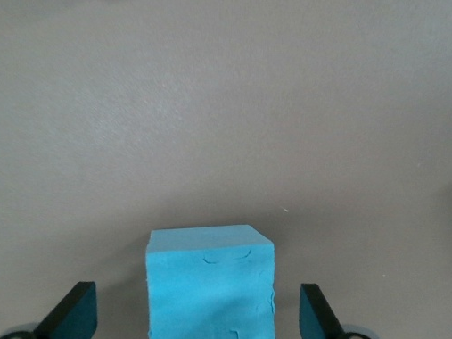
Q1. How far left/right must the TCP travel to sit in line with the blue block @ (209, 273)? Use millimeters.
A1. Right 5 millimetres

